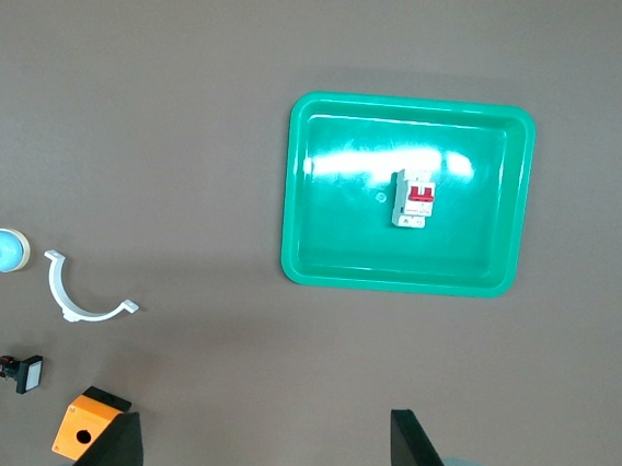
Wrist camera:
Query: Along the viewing direction, how far away is the white curved strip? Reply in plain English.
Result: Along the camera's viewing axis, the white curved strip is 62.1 cm out.
Query: Verify: width of the green tray > 60 cm? (Y/N)
Result: N
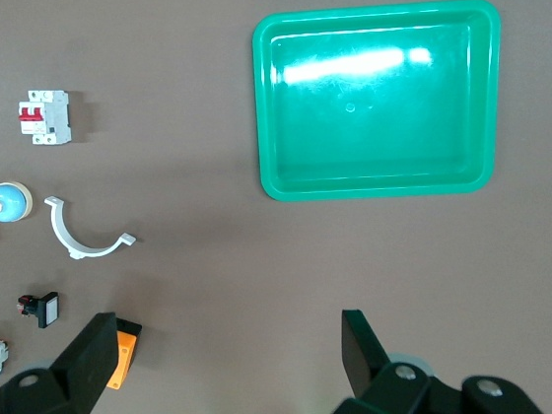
Query: Along the viewing direction, how far away is the green tray? Reply in plain English.
Result: Along the camera's viewing axis, the green tray is 55.3 cm out.
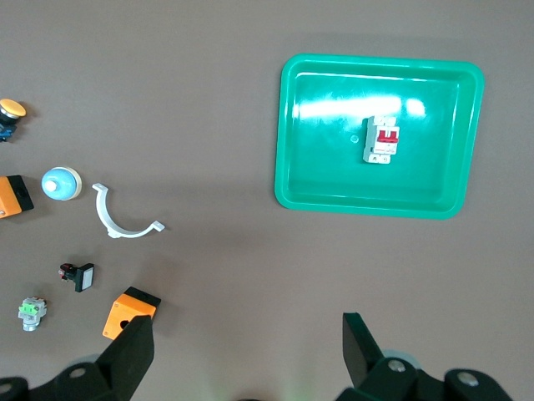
Query: Along the viewing direction, how far away is the white curved strip? Reply in plain English.
Result: Along the camera's viewing axis, the white curved strip is 61.7 cm out.
